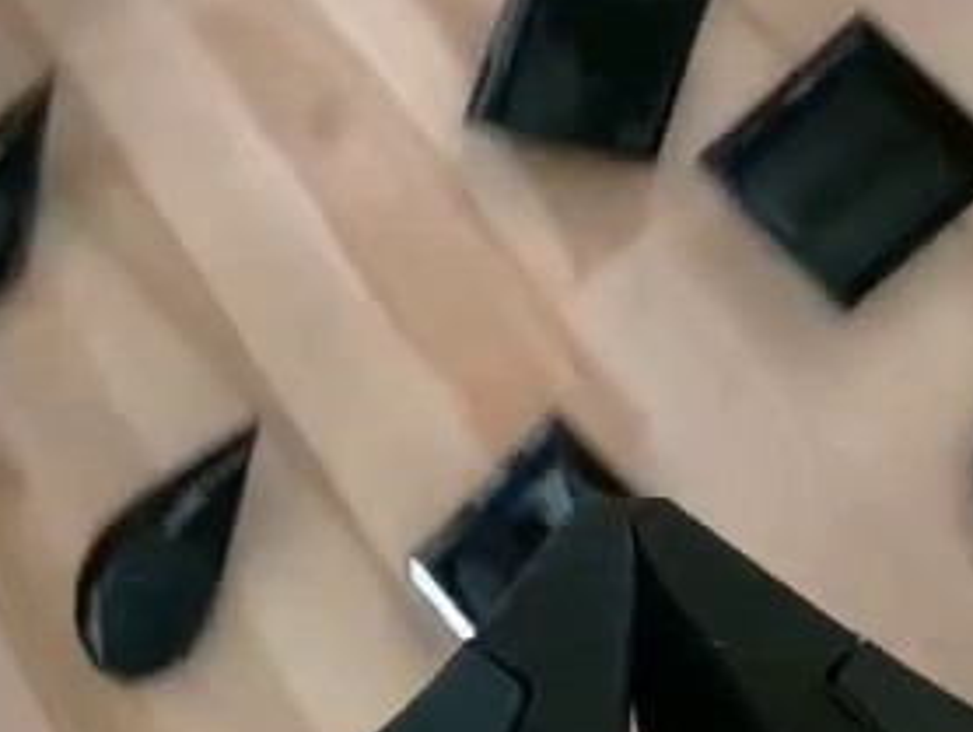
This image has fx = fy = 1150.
The physical width of the deep black square plate at (852, 162) comes out to 6 centimetres.
The camera is separated from the deep black square plate at (852, 162) by 32 centimetres.
